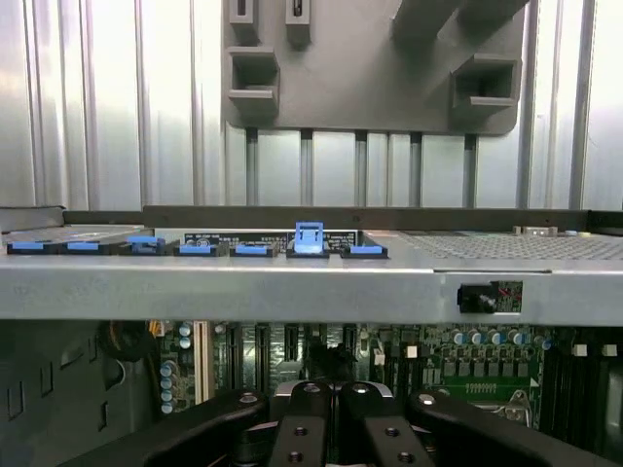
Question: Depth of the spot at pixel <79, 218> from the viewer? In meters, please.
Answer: 0.279 meters

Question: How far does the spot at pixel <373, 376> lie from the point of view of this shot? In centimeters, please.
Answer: 27.3 centimeters

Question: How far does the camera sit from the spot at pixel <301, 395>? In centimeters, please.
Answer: 10.4 centimeters

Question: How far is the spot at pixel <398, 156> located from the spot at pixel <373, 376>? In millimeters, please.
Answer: 160 millimeters

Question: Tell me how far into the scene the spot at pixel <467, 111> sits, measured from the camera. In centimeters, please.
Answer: 25.0 centimeters

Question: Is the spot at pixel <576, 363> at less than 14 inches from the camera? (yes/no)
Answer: yes

